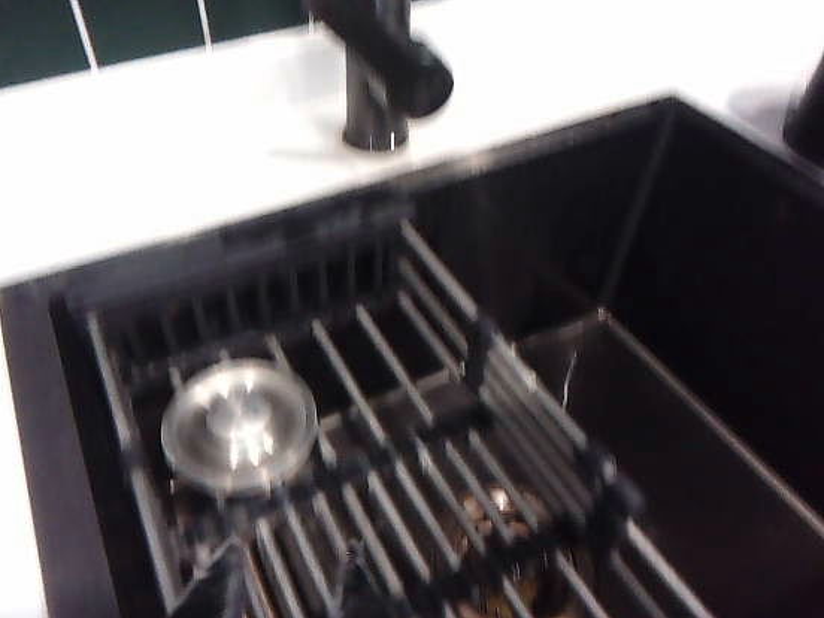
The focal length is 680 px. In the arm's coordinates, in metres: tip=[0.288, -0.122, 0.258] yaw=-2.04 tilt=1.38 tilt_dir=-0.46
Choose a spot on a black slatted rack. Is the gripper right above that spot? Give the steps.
Black slatted rack: pixel (436, 433)
Going straight down, the gripper lands: below the picture
Error right in the picture: about 0.037 m
Error up in the picture: about 0.201 m
Picture right, in the arm's axes = (cos(yaw), sin(yaw)) = (cos(-2.04), sin(-2.04)) = (-0.452, -0.892)
Picture up, in the arm's axes = (-sin(yaw), cos(yaw)) = (0.892, -0.452)
Move = error right * picture right + error up * picture up = 0.037 * (-0.452, -0.892) + 0.201 * (0.892, -0.452) = (0.163, -0.124) m
Target = tip + move = (0.288, -0.122) + (0.163, -0.124) = (0.451, -0.246) m
Distance to move = sqrt(0.163^2 + (-0.124)^2) = 0.205 m
Lined up (within 0.02 m)? 0.205 >= 0.02, so no
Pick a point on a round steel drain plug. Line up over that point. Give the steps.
Round steel drain plug: pixel (238, 423)
Going straight down, the gripper lands: below the picture
Error right in the picture: about -0.073 m
Error up in the picture: about 0.195 m
Picture right, in the arm's axes = (cos(yaw), sin(yaw)) = (cos(-2.04), sin(-2.04)) = (-0.452, -0.892)
Picture up, in the arm's axes = (-sin(yaw), cos(yaw)) = (0.892, -0.452)
Move = error right * picture right + error up * picture up = -0.073 * (-0.452, -0.892) + 0.195 * (0.892, -0.452) = (0.207, -0.023) m
Target = tip + move = (0.288, -0.122) + (0.207, -0.023) = (0.495, -0.145) m
Distance to move = sqrt(0.207^2 + (-0.023)^2) = 0.208 m
Lined up before the move (within 0.02 m)? 0.208 >= 0.02, so no
